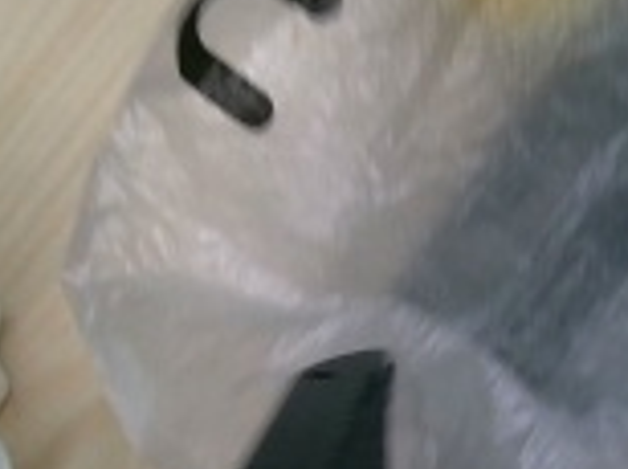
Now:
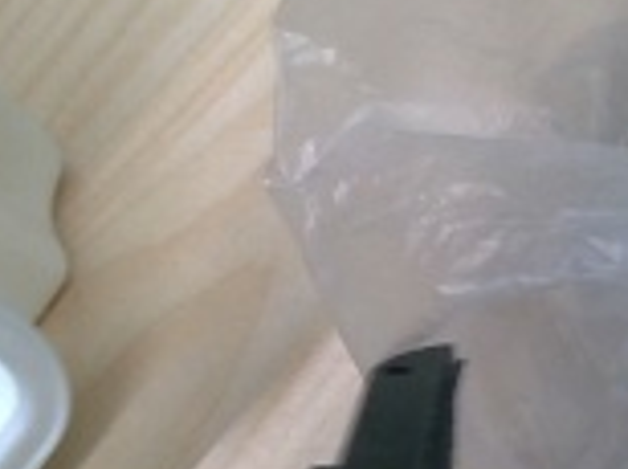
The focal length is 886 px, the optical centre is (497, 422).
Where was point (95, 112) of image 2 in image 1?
[25, 274]
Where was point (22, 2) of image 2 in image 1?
out of view
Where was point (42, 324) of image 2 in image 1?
out of view
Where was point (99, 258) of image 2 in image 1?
[32, 377]
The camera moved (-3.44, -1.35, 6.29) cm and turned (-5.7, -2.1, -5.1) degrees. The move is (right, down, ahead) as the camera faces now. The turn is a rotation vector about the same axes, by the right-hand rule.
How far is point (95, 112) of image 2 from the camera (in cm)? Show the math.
In image 1: (25, 274)
Lens distortion: small
Without the rotation = (25, 274) rotated by (5.7, 2.1, 5.1) degrees = (74, 145)
Parallax in y = 145 − 112 = 33 px
Pixels from centre = 145 − 422 = -277 px
Depth = (focal length × move down − pixels from centre × move ahead) / parallax = (886 × (-1.35) − (-277) × 6.29) / 33 = (-1196.1 − (-1742.33)) / 33 = 546.23 / 33 = 16.6 cm
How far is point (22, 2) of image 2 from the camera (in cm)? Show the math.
In image 1: out of view, so can't triangulate
Estimated depth ≈ 17.1 cm
